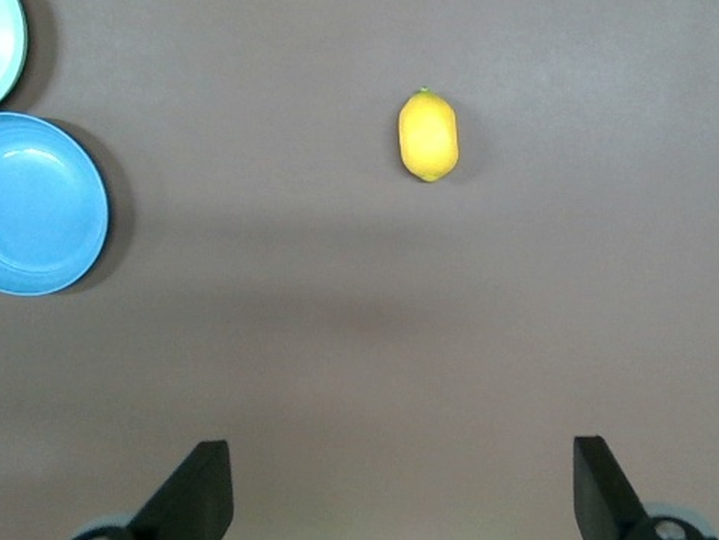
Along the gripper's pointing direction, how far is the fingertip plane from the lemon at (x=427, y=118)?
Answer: Roughly 407 mm ahead of the tips.
